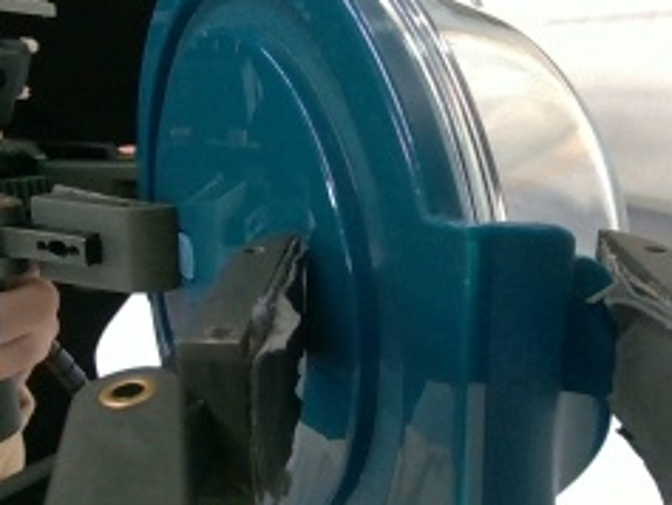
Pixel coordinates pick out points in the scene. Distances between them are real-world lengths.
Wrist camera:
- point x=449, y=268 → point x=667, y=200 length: 10 inches
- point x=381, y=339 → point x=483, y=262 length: 1 inch
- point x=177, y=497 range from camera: 2 inches
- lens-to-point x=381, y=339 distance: 3 inches
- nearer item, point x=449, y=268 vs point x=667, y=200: Point x=449, y=268
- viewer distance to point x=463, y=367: 3 inches
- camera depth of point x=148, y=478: 2 inches
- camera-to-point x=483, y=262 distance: 3 inches
